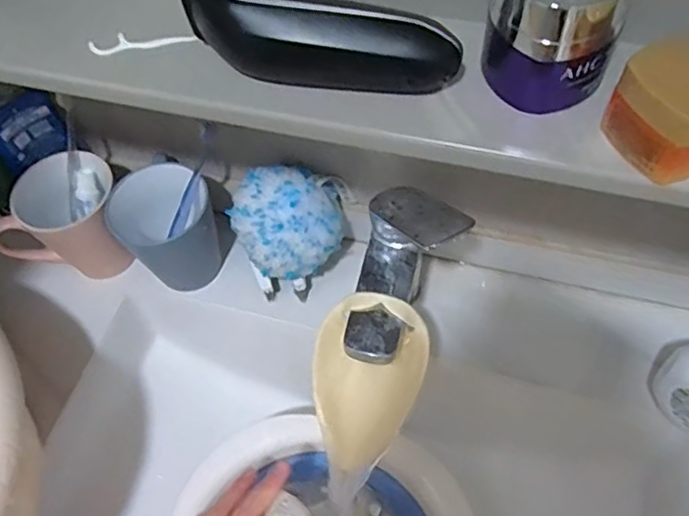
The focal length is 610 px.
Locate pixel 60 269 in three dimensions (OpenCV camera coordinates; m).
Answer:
(-0.289, 0.012, 0.616)

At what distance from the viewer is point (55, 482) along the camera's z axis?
2.016ft

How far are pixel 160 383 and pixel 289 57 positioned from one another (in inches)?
17.37

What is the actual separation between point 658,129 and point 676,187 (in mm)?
32

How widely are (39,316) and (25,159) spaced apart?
153mm

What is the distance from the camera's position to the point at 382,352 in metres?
0.436

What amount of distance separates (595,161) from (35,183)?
490mm

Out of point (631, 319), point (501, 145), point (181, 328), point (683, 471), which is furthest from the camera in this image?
point (181, 328)

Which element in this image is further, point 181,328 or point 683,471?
point 181,328

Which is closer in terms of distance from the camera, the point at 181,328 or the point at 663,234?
the point at 663,234

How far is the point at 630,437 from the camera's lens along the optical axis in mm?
529

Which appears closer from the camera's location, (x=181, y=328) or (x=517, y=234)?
(x=517, y=234)

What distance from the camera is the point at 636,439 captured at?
1.726 ft

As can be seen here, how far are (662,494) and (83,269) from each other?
57.5 centimetres

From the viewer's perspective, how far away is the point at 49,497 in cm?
61.0

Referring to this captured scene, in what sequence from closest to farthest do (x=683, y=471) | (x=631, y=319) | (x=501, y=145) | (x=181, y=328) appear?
(x=501, y=145) → (x=683, y=471) → (x=631, y=319) → (x=181, y=328)

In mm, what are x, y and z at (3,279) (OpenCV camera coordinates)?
(-347, 22, 616)

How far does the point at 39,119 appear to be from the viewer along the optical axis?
1.863ft

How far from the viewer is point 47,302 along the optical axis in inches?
23.56

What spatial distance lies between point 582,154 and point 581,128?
0.015 meters

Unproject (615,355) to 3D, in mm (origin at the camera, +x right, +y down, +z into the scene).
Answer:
(245, 88, 547)

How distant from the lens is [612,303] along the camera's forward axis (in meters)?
0.552

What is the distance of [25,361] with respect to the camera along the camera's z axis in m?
0.592
